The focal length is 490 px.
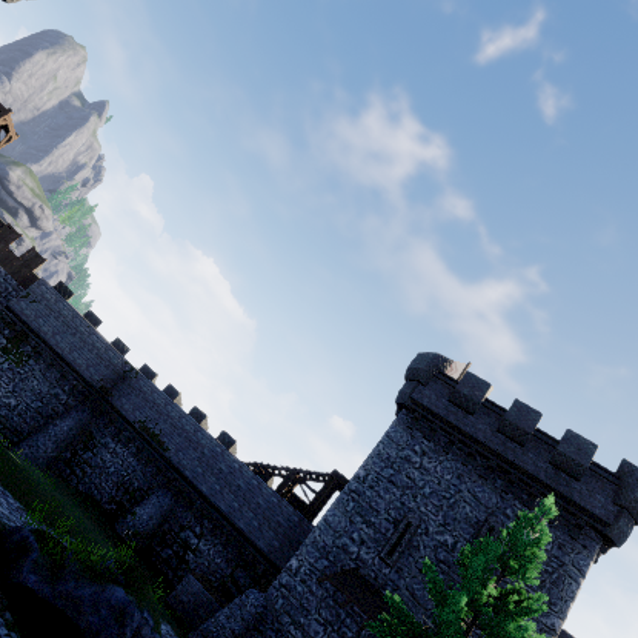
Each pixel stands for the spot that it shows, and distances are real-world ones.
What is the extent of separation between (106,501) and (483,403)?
70.8 feet

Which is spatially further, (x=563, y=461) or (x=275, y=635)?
(x=563, y=461)

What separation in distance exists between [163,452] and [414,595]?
623 inches

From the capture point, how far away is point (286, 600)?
21.5 metres

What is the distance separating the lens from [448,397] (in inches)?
985

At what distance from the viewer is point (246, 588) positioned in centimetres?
2524

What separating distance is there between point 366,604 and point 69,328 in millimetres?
23590

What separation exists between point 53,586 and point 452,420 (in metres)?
17.9

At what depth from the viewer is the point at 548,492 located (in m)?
22.1

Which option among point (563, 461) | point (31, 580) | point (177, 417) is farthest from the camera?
point (177, 417)

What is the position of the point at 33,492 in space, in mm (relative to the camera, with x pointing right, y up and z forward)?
(-11062, -6670, 19210)

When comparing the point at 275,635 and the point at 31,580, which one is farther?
the point at 275,635

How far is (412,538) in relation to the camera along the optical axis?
72.7 feet

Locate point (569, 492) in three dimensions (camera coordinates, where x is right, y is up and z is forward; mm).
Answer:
(10819, -7449, 21889)

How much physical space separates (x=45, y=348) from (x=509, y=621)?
29.0 m

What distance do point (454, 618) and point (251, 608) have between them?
1157 centimetres

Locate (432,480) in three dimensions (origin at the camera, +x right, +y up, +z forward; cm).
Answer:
(528, -744, 2340)

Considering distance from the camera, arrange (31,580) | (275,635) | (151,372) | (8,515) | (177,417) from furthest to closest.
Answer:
(151,372)
(177,417)
(275,635)
(8,515)
(31,580)

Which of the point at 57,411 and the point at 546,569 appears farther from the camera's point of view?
the point at 57,411

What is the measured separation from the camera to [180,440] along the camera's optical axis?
29536 mm

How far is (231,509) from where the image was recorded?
26.9 metres

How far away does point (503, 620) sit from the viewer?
501 inches

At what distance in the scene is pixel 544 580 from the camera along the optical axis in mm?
20695
